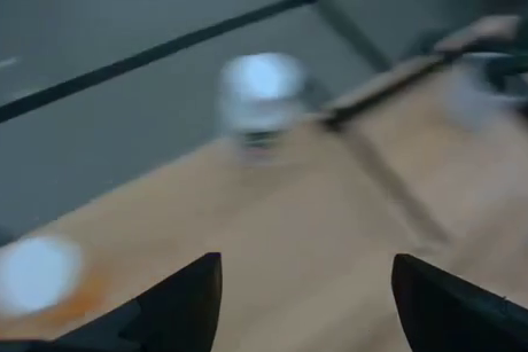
Measured only along the gripper's pointing direction, how far away from the fingertips is the white cap near 33,275?
Answer:
11.2 centimeters
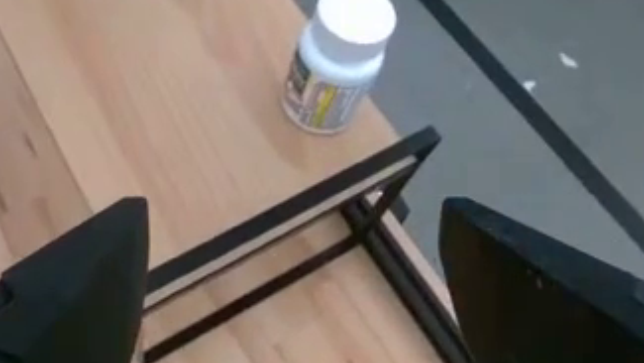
Measured only along the gripper's pointing direction, how far away from the fingertips is the white bottle near 335,66?
Answer:
25.0 centimeters
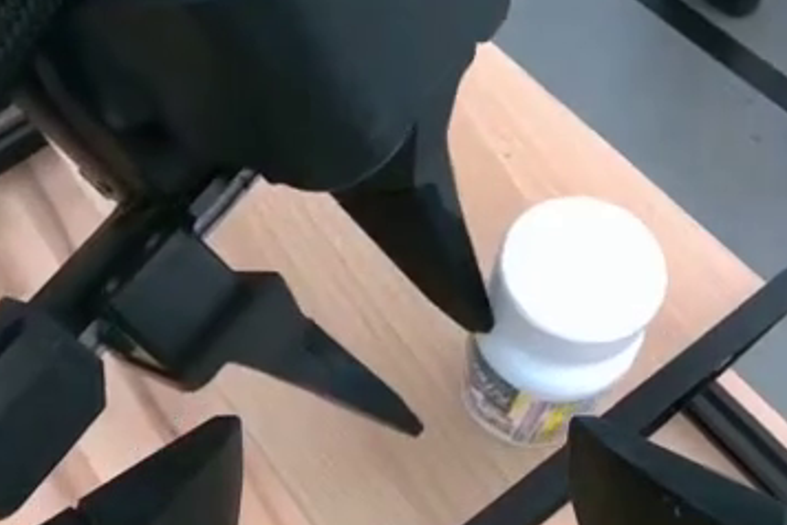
Measured only along the gripper's pointing direction, how far away from the fingertips is the white bottle?
Answer:
8.4 centimeters
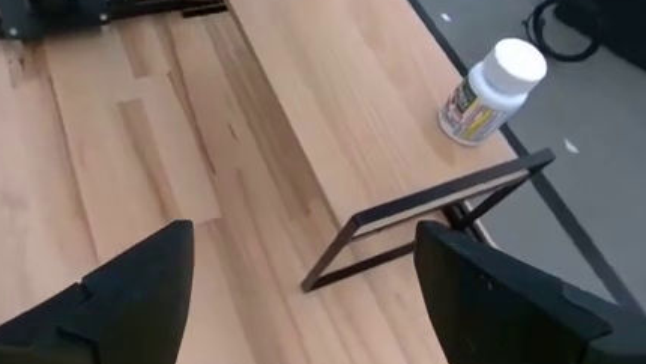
Measured only along the gripper's pointing direction, how far away from the fingertips is the white cap near 516,66?
Answer:
28.3 centimeters
